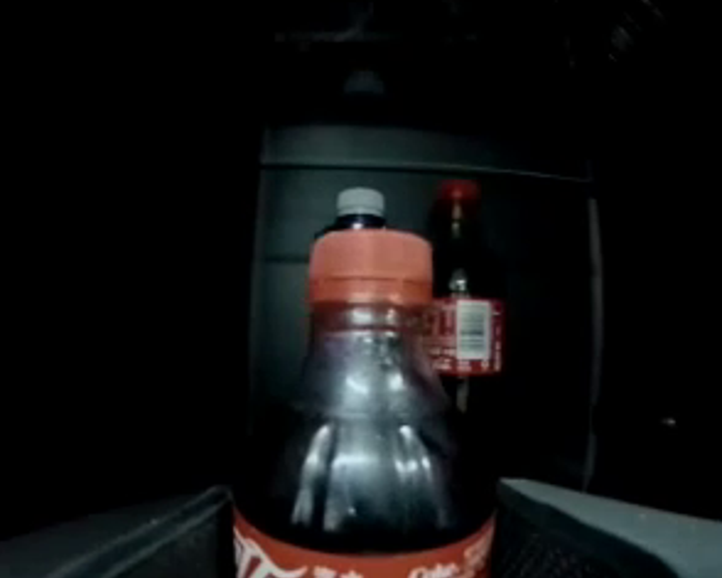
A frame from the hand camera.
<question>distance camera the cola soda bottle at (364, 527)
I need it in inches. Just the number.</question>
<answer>2.3</answer>
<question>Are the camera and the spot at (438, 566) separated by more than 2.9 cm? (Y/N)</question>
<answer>Y</answer>
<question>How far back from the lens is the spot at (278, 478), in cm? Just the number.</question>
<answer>6.5</answer>
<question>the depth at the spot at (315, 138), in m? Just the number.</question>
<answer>0.272</answer>
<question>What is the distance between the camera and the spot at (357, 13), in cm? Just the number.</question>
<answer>27.4</answer>
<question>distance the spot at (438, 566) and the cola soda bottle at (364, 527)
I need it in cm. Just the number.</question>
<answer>1.6</answer>
